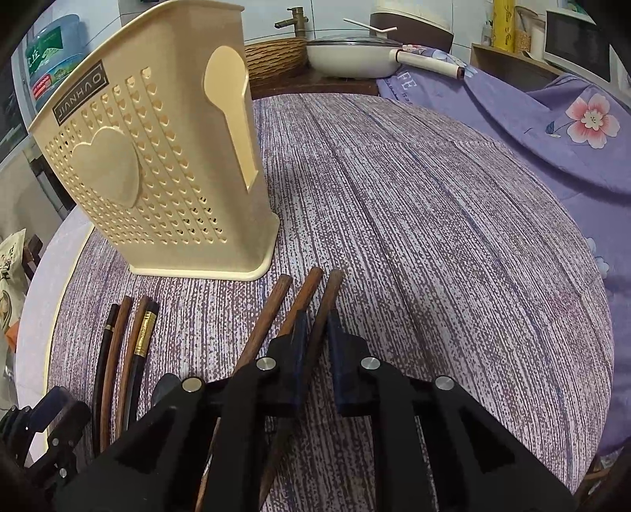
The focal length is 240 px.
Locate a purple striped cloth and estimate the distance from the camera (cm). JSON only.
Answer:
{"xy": [434, 216], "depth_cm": 17.5}

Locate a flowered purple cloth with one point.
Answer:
(551,129)

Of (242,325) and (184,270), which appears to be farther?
(184,270)

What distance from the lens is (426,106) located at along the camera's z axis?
47.6 cm

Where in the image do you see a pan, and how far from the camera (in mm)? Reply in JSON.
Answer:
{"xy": [351, 59], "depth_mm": 466}

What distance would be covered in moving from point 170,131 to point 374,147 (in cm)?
22.8

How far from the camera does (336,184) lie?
211 millimetres

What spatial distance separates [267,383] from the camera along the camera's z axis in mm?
69

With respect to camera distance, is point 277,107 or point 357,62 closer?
point 277,107

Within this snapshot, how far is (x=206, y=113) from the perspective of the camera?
74 mm

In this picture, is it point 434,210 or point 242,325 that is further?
point 434,210

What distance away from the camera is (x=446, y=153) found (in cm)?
23.7

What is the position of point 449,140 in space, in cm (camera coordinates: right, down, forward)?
(18.1, -15.3, 26.4)

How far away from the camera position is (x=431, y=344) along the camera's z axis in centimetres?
11.5

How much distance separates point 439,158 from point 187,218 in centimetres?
25.3

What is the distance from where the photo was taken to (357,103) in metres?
0.372

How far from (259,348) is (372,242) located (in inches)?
3.92

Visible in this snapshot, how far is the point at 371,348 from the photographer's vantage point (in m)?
0.118

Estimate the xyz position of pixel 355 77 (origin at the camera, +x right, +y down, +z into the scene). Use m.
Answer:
(0.109, -0.479, 0.523)

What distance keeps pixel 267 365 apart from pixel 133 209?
0.113m
